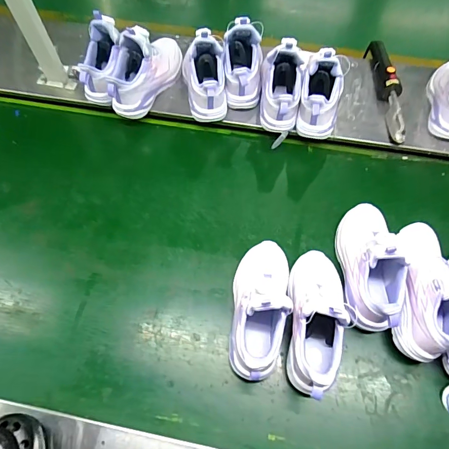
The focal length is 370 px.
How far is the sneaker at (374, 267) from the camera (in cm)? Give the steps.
Opposite edges: (358, 204), (386, 330)
Physical span across the view ≈ 20.7 cm
Span in the image = √((386 - 358)² + (330 - 204)²) = 129 px
Distance = focal length · physical span / span in the image = 370 · 20.7 / 129 = 59.4 cm
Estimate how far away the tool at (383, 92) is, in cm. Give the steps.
Opposite edges: (371, 41), (404, 141)
Physical span across the view ≈ 22.1 cm
Span in the image = √((404 - 371)² + (141 - 41)²) = 105 px
Distance = focal length · physical span / span in the image = 370 · 22.1 / 105 = 77.9 cm
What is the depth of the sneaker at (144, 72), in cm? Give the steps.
Opposite edges: (145, 28), (118, 115)
Physical span across the view ≈ 18.2 cm
Span in the image = √((145 - 118)² + (115 - 28)²) = 91 px
Distance = focal length · physical span / span in the image = 370 · 18.2 / 91 = 74.0 cm
